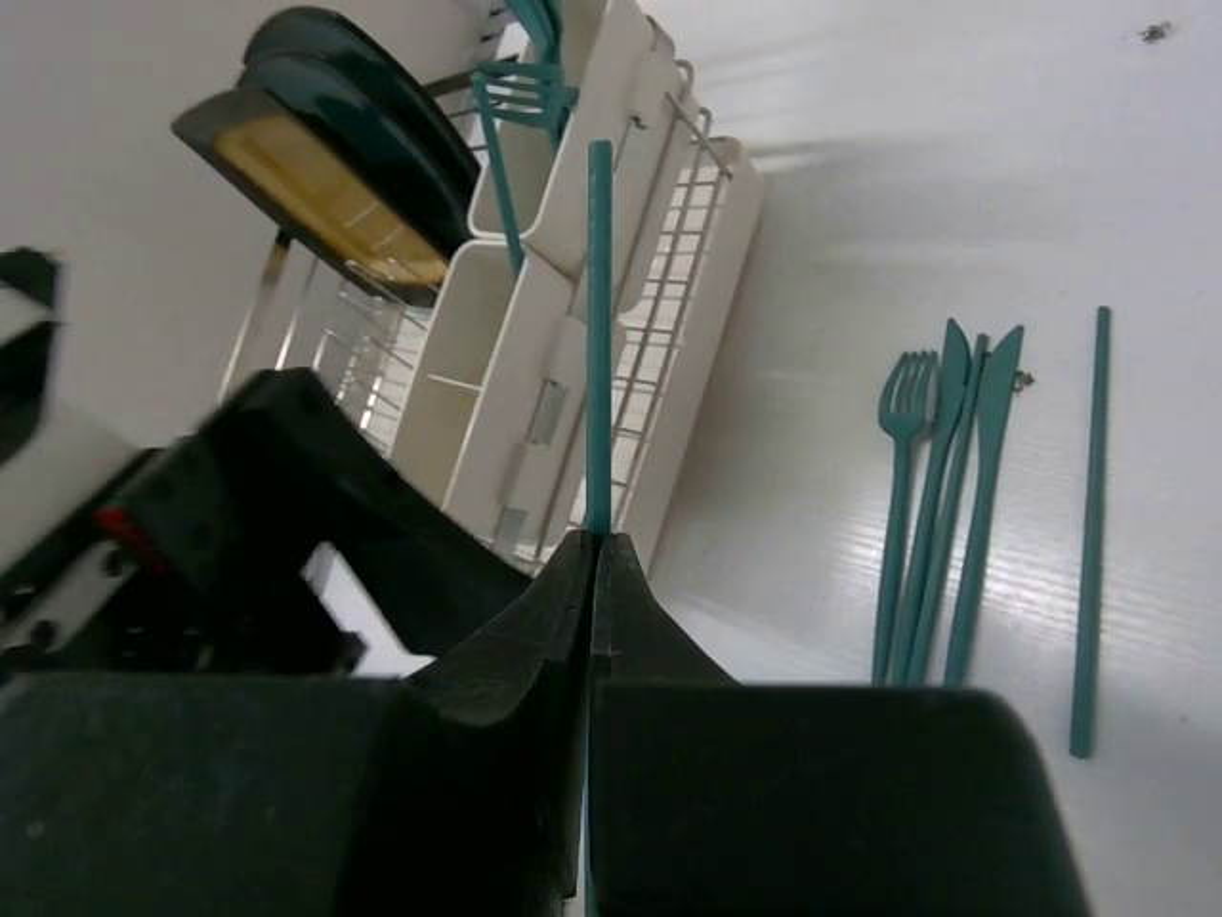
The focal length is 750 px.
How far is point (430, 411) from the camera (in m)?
0.34
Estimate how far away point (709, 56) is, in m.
0.53
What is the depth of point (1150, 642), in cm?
28.5
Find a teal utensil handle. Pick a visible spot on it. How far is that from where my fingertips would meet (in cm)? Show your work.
Where the fingertips would meet: at (598, 549), depth ≈ 14.9 cm
Teal utensil handle: at (1096, 467), depth ≈ 31.0 cm
Ahead = object depth − fingertip depth = 31.0 − 14.9 = 16.1 cm
Right of the fingertips ≈ 20.1 cm
Down from the fingertips ≈ -1.3 cm
Straight-line distance = √(ahead² + right² + down²) = √(16.1² + 20.1² + (-1.3)²) = 25.8 cm
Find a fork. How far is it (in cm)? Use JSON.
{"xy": [905, 392], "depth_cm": 36.7}
